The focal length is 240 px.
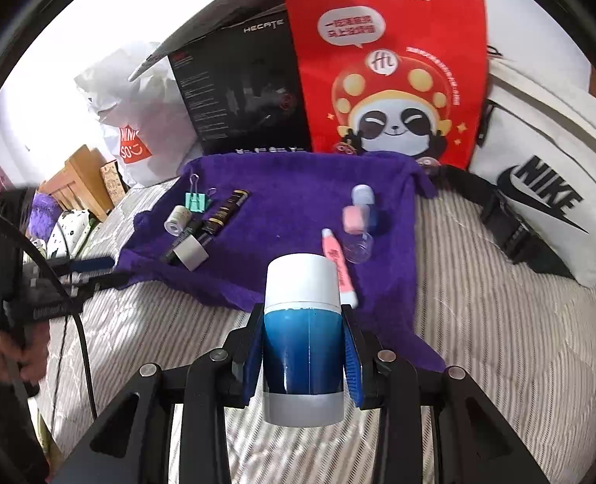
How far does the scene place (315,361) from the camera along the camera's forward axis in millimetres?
84

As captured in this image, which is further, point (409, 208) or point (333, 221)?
point (333, 221)

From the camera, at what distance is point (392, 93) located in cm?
22.3

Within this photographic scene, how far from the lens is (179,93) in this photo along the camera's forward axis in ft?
1.05

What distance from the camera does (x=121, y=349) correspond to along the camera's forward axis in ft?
0.66

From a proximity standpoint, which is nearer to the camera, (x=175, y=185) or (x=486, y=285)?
(x=486, y=285)

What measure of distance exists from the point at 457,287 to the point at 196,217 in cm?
32.1

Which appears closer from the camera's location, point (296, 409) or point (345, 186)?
point (296, 409)

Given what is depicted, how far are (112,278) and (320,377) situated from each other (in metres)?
0.21

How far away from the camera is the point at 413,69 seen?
0.628 feet

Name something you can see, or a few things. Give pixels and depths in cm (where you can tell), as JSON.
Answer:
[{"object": "brown-gold tube", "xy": [226, 211], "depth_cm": 28.9}, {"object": "teal binder clip", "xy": [196, 202], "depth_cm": 31.3}, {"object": "white charger cube", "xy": [190, 254], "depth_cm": 23.6}, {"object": "white tape roll", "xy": [176, 218], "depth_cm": 27.8}, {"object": "pink tube", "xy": [338, 265]}, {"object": "purple towel", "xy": [298, 188], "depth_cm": 30.4}]

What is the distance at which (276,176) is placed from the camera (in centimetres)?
32.2

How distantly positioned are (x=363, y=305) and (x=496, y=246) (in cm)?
18.0

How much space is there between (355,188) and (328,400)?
0.23 m

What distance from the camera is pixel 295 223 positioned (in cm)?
26.6

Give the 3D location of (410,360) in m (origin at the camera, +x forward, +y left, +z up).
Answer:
(0.132, -0.076, -0.079)

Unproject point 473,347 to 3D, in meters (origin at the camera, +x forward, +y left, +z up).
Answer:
(0.146, -0.148, -0.088)

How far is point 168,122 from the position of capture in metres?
0.33
